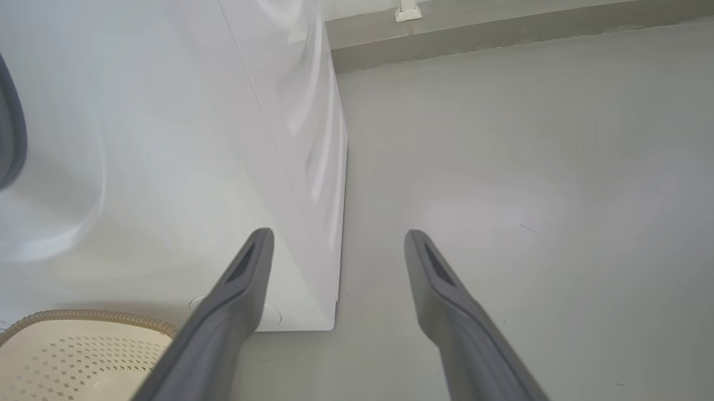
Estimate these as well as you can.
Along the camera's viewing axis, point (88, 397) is 40cm out.
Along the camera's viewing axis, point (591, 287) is 41cm out.
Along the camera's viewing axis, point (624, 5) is 76cm out.
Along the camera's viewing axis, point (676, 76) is 64cm out.
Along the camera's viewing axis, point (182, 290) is 32cm out.
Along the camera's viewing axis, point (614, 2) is 76cm out.
